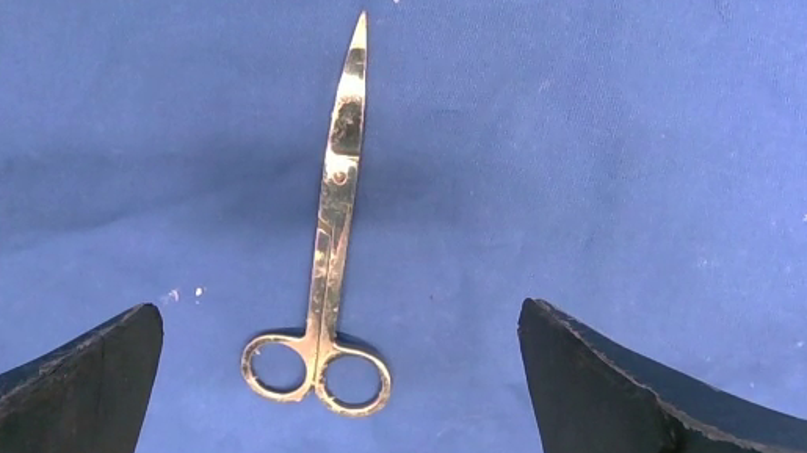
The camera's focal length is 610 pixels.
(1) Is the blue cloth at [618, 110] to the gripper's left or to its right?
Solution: From what I can see, right.
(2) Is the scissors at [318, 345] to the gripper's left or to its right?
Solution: From what I can see, left.
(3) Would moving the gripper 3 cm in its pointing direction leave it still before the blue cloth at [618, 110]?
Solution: yes
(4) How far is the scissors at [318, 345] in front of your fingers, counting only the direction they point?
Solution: The scissors at [318, 345] is 2.6 cm ahead.
